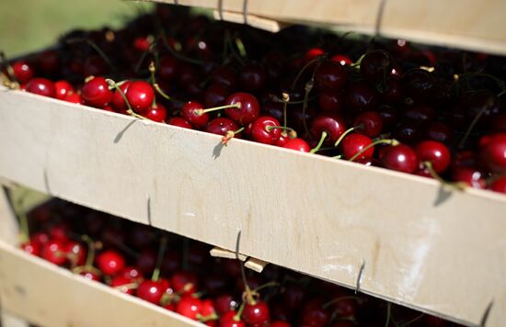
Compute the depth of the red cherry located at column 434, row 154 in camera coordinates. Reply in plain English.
The z-distance from the camera to the red cherry located at column 434, row 154 is 44.2 centimetres.
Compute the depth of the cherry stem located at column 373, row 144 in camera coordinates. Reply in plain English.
The z-distance from the camera to the cherry stem located at column 373, row 144 is 45.3 centimetres.
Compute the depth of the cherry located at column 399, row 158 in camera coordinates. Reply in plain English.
The z-distance from the camera to the cherry located at column 399, row 158 is 44.1 centimetres.
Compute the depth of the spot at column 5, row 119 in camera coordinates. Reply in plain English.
The z-distance from the camera to the spot at column 5, row 119 is 58.4 centimetres.
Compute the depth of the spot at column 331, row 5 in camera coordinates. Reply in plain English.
The z-distance from the camera to the spot at column 331, row 5 is 42.2 centimetres.
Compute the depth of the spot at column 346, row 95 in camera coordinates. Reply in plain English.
The z-distance from the camera to the spot at column 346, row 95 is 49.8 centimetres.
